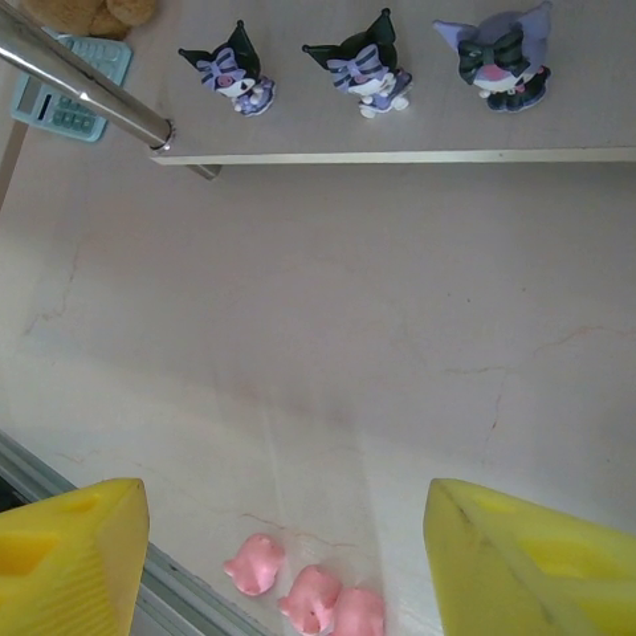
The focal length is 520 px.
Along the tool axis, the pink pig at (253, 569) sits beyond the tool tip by 173 millimetres.
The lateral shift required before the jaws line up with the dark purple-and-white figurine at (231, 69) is 35 millimetres to the left.
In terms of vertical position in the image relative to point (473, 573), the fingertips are further up.
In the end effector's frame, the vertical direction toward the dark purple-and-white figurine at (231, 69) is up.
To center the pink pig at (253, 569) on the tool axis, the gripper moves 21 millimetres to the left and 244 millimetres down.
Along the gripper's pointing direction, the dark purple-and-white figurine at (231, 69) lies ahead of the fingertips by 299 millimetres.
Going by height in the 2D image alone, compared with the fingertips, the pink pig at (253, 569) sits lower.
